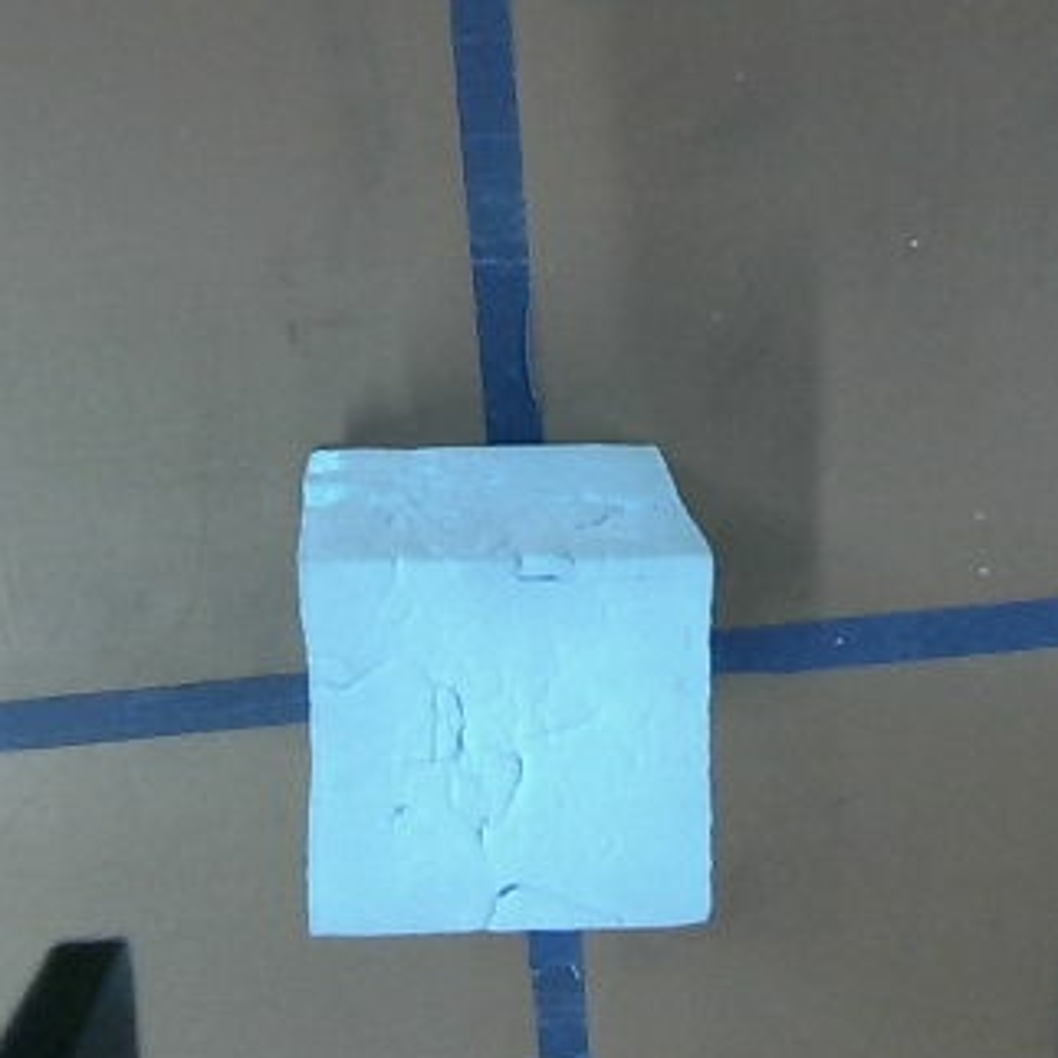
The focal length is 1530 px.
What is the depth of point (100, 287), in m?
0.259
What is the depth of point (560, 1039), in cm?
30.0
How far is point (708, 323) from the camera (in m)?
0.265
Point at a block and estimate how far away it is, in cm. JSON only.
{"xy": [504, 596], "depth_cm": 21.6}
